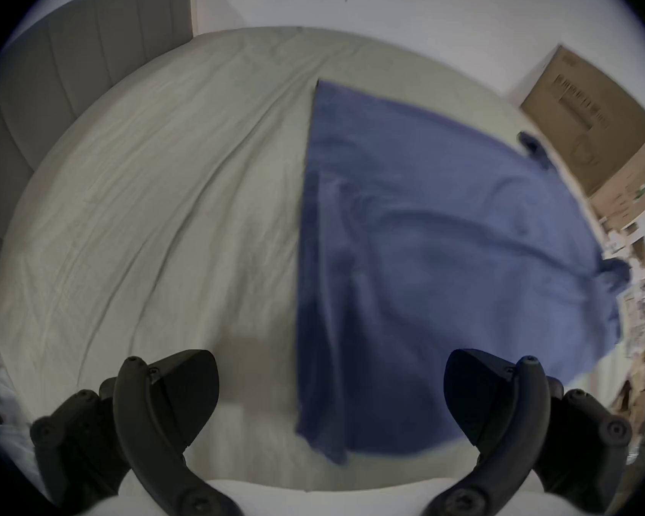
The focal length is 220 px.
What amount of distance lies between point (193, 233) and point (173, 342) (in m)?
0.064

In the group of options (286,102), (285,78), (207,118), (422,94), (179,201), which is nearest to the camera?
(179,201)

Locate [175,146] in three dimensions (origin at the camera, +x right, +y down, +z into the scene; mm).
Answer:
(-119, -88, 132)

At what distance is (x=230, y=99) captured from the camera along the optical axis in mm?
166

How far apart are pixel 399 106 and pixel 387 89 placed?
46 mm

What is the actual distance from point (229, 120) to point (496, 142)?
358mm

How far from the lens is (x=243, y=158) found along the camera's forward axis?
13.4 cm

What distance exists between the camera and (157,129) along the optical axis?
14.0cm

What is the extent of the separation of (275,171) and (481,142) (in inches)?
10.81

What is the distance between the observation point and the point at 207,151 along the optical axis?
0.436 feet

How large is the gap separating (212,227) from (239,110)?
0.401 ft

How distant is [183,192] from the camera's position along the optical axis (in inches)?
4.73

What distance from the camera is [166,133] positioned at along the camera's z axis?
13.8 centimetres

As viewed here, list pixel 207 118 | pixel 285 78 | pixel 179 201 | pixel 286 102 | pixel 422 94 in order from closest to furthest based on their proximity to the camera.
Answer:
pixel 179 201 → pixel 207 118 → pixel 286 102 → pixel 285 78 → pixel 422 94

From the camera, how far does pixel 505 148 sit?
22.7cm

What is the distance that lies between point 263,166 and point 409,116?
17.8 cm

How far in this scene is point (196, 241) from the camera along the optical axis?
114 mm

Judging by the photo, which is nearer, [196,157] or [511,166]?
[196,157]

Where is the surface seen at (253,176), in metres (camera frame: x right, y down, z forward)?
(-0.046, -0.053, 0.131)

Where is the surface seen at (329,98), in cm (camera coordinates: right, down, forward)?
(0.5, -16.2, 18.1)

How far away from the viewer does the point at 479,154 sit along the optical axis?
0.193m

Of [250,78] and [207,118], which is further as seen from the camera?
[250,78]

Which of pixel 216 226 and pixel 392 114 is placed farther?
pixel 392 114
